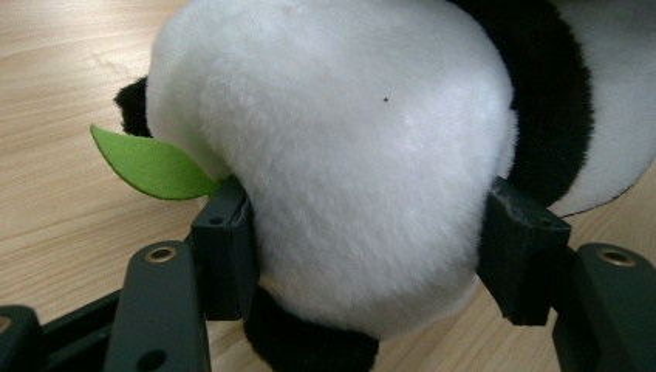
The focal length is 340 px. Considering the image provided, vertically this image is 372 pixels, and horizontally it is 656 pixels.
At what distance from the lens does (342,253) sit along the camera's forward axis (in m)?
0.087

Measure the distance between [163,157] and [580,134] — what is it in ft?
0.454

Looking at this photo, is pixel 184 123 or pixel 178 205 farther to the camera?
pixel 178 205

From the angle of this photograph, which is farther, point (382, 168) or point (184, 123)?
point (184, 123)

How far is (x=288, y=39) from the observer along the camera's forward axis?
0.094 meters

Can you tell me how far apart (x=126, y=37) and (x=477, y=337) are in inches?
11.27

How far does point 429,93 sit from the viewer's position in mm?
89

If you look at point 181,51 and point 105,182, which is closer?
point 181,51

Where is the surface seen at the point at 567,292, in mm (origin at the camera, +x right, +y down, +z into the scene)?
(47, 21, 65)

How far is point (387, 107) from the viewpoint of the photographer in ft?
0.285

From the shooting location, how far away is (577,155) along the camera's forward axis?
0.107m

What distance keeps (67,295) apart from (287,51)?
4.84 inches

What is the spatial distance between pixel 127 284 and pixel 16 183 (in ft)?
0.457

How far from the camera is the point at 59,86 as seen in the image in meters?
0.194

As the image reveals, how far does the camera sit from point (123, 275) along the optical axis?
0.447 ft

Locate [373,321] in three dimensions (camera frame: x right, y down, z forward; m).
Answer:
(0.013, 0.038, 0.093)

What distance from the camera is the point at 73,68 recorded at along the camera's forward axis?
8.08 inches

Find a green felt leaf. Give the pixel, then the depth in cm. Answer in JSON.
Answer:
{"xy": [149, 165], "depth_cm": 11.8}
